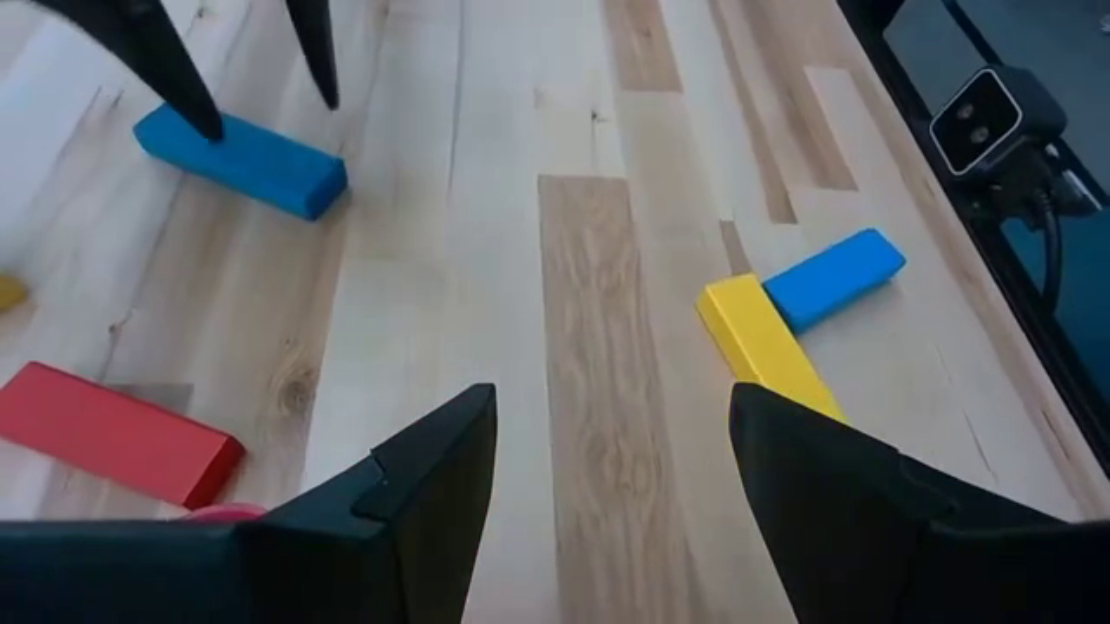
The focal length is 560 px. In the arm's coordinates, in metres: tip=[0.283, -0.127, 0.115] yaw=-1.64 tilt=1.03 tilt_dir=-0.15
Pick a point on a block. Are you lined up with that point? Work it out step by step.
Block: pixel (174, 143)
Spot straight below the gripper: (548, 560)
Error right in the picture ≈ -0.173 m
Error up in the picture ≈ 0.159 m
Picture right, in the arm's axes = (cos(yaw), sin(yaw)) = (cos(-1.64), sin(-1.64)) = (-0.069, -0.998)
Picture up, in the arm's axes = (-sin(yaw), cos(yaw)) = (0.998, -0.069)
Move = error right × picture right + error up × picture up = -0.173 × (-0.069, -0.998) + 0.159 × (0.998, -0.069) = (0.171, 0.162) m
Target = tip + move = (0.283, -0.127) + (0.171, 0.162) = (0.454, 0.035) m
Length of the move = √(0.171² + 0.162²) = 0.236 m
Lined up (within 0.02 m)? 0.236 ≥ 0.02, so no
